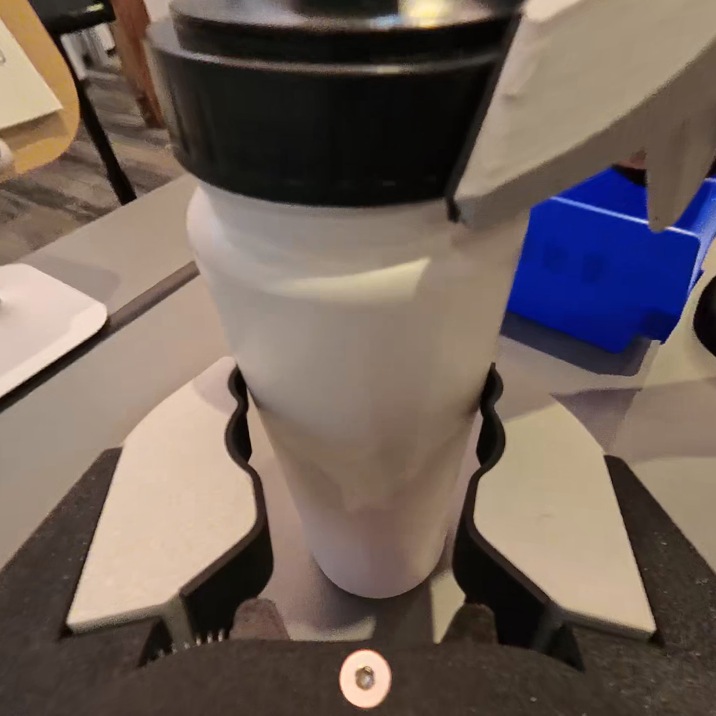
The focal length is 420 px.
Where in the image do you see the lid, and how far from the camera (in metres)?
(319, 123), 0.055 metres

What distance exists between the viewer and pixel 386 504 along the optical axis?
4.70 inches

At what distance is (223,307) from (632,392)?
0.285 meters

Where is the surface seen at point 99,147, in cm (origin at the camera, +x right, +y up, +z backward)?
(-47.4, 38.4, -81.8)

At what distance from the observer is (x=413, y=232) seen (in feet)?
0.216

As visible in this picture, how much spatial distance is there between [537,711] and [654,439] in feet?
0.863

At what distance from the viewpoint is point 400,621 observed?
190mm

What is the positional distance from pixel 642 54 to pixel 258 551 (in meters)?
0.085

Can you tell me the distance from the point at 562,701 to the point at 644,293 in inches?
10.51

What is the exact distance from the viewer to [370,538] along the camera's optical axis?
13.6 cm

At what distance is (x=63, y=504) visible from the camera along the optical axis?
7.5 centimetres

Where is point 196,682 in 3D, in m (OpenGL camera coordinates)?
(-0.019, -0.038, -0.047)

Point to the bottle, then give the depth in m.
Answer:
(357, 345), 0.077 m

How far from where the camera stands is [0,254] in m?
1.865

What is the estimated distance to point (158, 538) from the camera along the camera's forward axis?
6.9 centimetres

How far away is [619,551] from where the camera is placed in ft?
0.217
